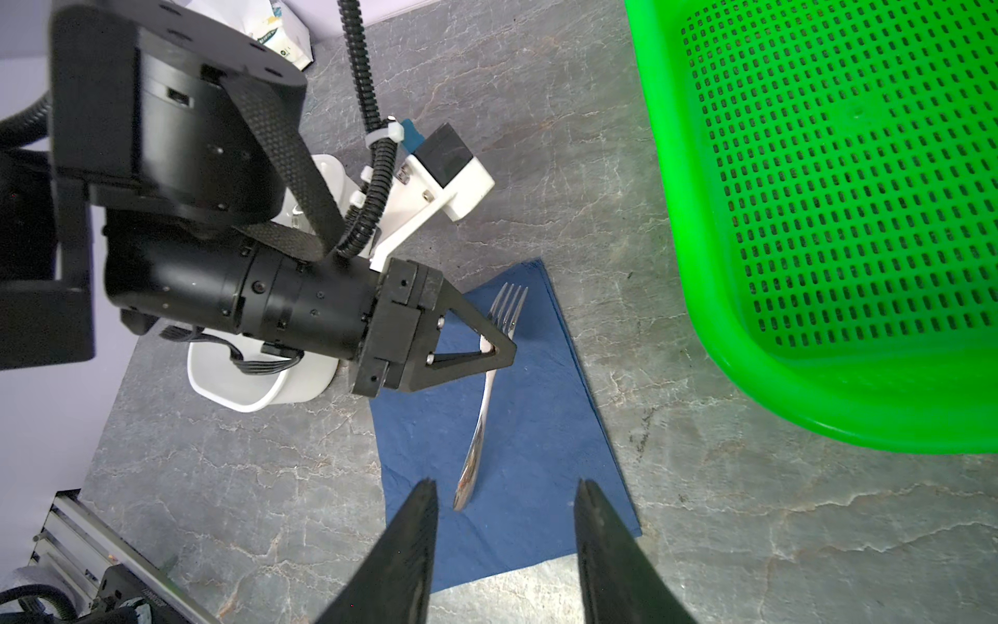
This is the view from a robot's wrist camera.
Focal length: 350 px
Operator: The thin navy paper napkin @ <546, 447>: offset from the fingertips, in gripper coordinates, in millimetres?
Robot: 33 millimetres to the right / 122 millimetres down / 125 millimetres forward.
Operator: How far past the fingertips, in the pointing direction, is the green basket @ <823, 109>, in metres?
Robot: 0.208 metres.
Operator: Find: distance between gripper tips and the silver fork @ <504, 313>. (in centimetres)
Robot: 21.2 centimetres.
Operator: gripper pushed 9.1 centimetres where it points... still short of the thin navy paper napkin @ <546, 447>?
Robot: Yes.
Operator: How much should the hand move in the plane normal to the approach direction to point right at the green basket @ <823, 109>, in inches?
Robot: 8.8 inches to the right / 3.5 inches up.
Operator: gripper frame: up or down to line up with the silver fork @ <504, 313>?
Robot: Down.
